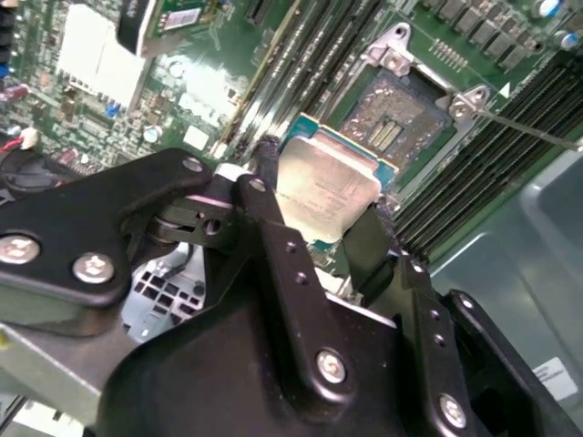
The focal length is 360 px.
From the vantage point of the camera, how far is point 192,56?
203 millimetres

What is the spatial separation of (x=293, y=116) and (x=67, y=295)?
176mm

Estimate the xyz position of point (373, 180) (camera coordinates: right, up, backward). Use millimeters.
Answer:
(33, 14, -142)

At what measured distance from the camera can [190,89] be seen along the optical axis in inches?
8.40

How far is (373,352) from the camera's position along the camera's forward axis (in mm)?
80

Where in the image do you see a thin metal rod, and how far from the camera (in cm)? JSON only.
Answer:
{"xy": [542, 135], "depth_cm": 15.1}

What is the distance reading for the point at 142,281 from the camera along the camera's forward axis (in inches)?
11.70

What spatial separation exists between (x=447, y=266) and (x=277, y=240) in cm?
20.0

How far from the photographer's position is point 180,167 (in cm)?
9.9

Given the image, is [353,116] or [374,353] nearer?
[374,353]

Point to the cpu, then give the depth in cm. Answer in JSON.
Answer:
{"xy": [327, 195], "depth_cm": 14.7}

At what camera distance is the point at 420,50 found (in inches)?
7.37

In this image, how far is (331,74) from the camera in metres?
0.20

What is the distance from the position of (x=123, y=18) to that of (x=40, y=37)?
11.4 cm

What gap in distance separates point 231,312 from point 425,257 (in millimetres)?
208

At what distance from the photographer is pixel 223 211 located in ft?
0.34

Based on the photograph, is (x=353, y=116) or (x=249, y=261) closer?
(x=249, y=261)

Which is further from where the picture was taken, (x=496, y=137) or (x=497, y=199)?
(x=497, y=199)

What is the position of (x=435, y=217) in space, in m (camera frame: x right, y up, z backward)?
(0.096, 0.000, -0.238)
